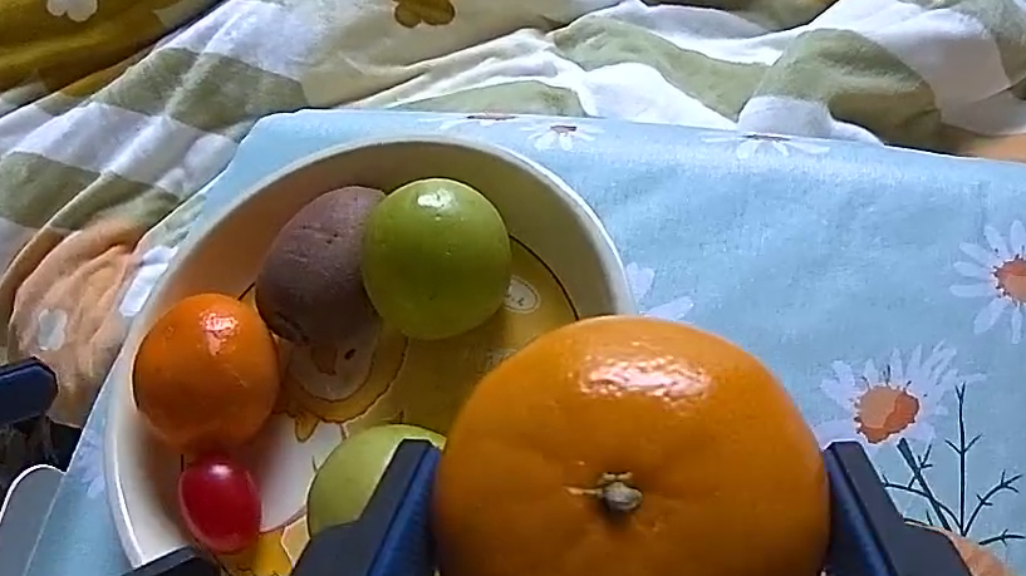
The photo places the green apple located at (437, 249) at a depth of 0.238 m.
Edge to edge, the green apple located at (437, 249) spans 0.049 m.
A straight line from the green apple located at (437, 249) to the bowl located at (563, 254) would be 0.047 m long.
